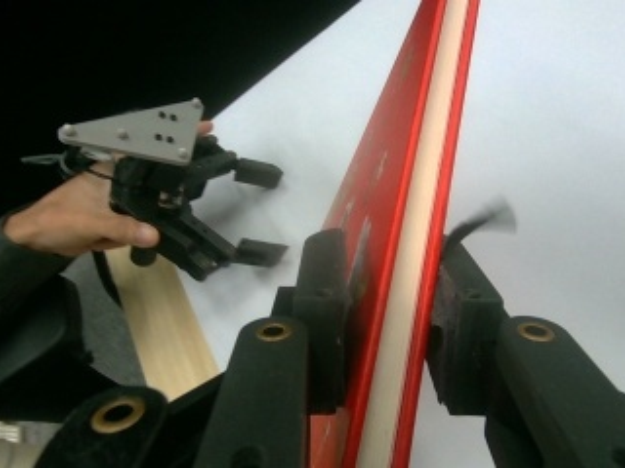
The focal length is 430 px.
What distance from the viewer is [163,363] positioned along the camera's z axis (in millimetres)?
386

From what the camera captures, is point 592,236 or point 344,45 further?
point 344,45

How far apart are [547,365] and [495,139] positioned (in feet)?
0.97

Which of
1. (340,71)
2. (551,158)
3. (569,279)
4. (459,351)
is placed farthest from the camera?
(340,71)

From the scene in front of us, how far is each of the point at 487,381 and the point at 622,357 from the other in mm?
209

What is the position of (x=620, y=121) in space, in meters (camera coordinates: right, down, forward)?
(0.217, -0.079, 0.285)

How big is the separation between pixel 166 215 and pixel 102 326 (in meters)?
1.24

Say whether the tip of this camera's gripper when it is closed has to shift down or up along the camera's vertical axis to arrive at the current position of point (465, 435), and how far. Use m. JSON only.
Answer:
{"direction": "down", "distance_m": 0.111}

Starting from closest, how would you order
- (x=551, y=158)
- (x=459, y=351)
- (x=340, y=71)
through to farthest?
(x=459, y=351)
(x=551, y=158)
(x=340, y=71)

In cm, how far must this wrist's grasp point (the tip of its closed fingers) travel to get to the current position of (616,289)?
21.0

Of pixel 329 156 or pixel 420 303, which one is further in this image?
pixel 329 156

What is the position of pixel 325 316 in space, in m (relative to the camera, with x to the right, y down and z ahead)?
(0.002, 0.015, 0.075)

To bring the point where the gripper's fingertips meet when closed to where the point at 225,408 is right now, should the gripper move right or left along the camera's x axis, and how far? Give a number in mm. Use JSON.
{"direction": "left", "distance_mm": 27}

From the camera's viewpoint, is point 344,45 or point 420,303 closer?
point 420,303

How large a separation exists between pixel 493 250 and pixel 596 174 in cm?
8.7

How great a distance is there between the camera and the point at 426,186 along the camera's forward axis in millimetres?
84

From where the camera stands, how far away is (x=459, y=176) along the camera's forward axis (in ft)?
1.04

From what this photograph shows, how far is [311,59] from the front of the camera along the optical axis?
0.46 meters

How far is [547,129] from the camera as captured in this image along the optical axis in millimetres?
305

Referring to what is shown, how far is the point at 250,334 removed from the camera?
0.07m

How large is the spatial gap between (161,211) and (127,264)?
18.4cm

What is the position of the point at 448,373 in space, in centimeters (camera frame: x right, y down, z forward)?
(2.5, 2.6, 7.7)

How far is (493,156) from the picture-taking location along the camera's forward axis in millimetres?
315

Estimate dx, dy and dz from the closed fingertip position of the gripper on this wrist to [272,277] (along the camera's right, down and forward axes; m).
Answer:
(-0.048, 0.029, 0.238)

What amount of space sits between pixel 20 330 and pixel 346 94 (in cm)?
36.1

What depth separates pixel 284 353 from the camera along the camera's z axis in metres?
0.07

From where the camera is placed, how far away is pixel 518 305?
259 mm
